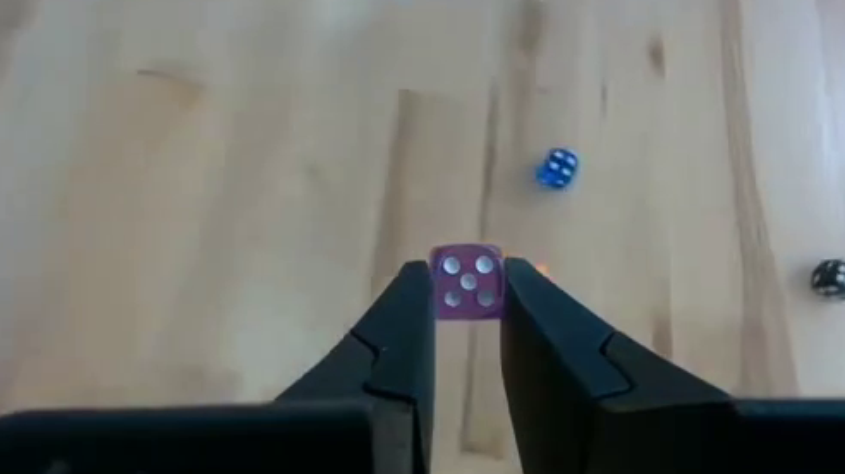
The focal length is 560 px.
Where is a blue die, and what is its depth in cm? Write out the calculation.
Location: (557, 169)
Edge pixels: (534, 169), (577, 169)
Size in the image = 577 - 534 = 43 px
Real size: about 1.9 cm
Depth = focal length * real size / size in the image = 560 * 1.9 / 43 = 24.7 cm
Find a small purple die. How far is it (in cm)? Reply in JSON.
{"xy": [466, 282], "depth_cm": 10.4}
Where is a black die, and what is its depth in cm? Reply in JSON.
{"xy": [837, 279], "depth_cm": 24.0}
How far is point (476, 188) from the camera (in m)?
0.25
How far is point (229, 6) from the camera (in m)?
0.27
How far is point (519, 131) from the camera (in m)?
0.26
